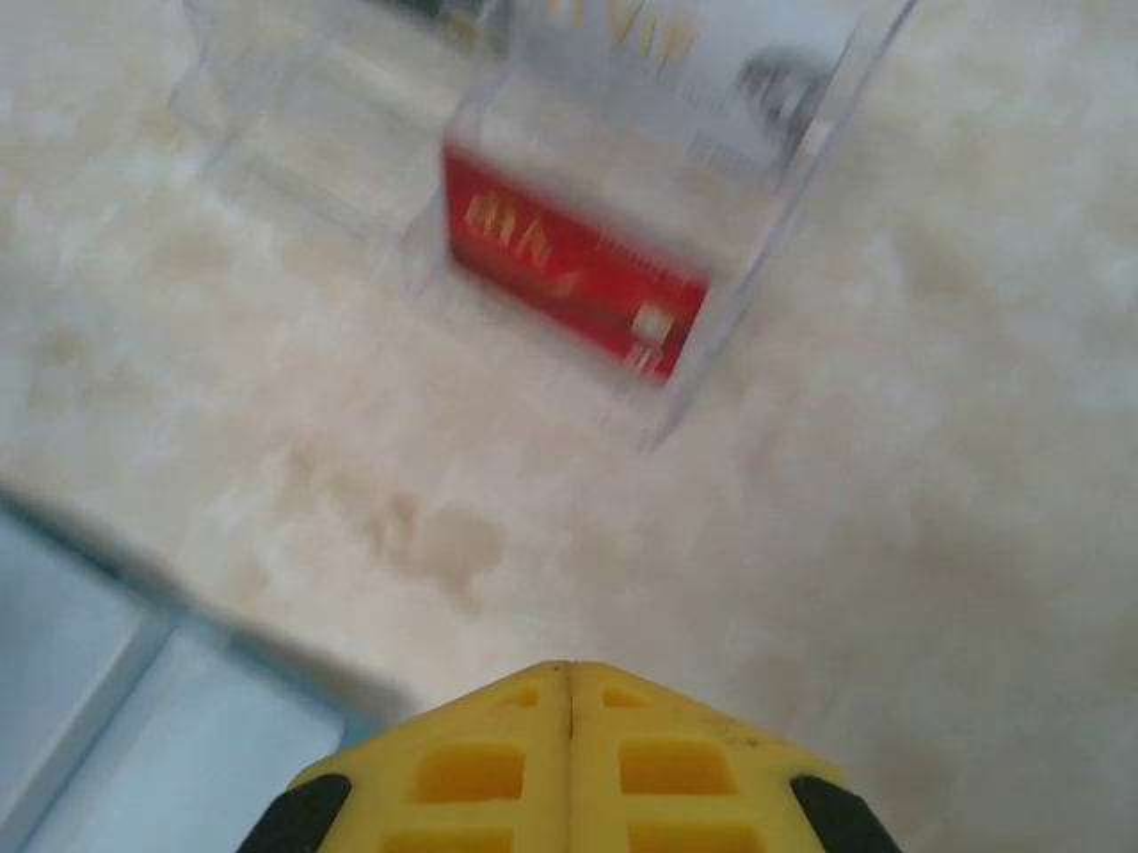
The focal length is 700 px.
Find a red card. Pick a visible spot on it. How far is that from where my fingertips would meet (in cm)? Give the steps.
Where the fingertips would meet: at (574, 698), depth ~ 9.3 cm
Red card: at (630, 301), depth ~ 20.6 cm
Forward = object depth - fingertip depth = 20.6 - 9.3 = 11.3 cm
Right of the fingertips ~ 1.7 cm
Down from the fingertips ~ -7.4 cm
Total distance = sqrt(forward**2 + right**2 + down**2) = sqrt(11.3**2 + 1.7**2 + (-7.4)**2) = 13.6 cm
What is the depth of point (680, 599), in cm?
21.0
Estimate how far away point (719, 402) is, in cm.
23.1
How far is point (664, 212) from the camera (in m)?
0.253
